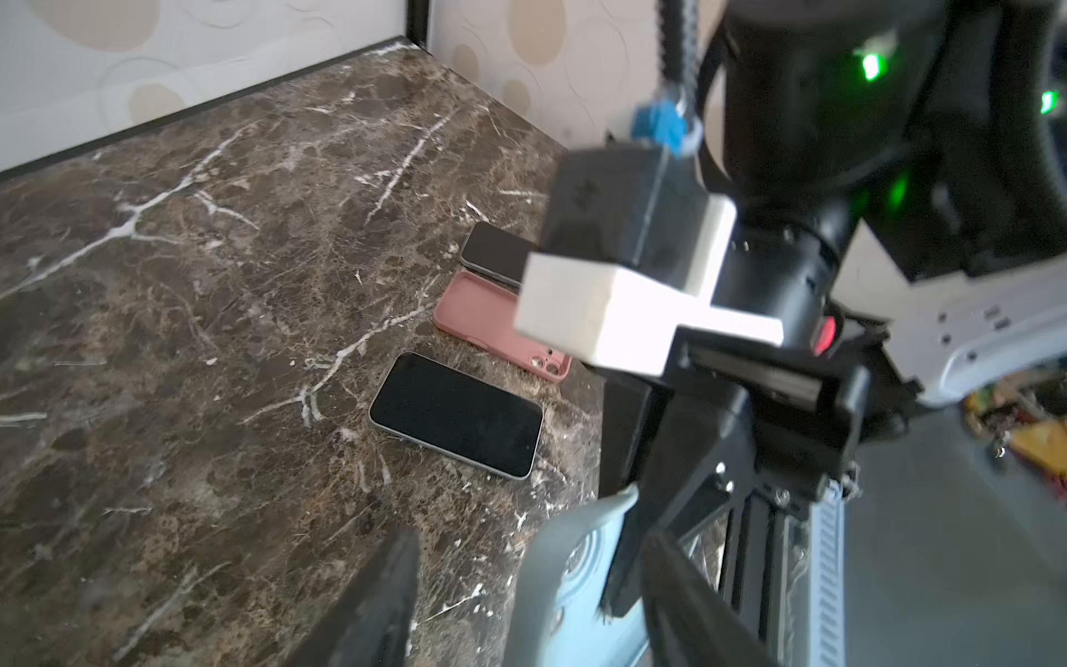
How wide does the dark screen measure?
=> Around 7.1 cm
Longest side of the dark screen — how long?
=> Around 14.8 cm
Looking at this photo, what's the depth of the empty pink case?
=> Around 39.3 cm
Work out how far the dark screen is from the camera's viewpoint.
=> Around 33.5 cm
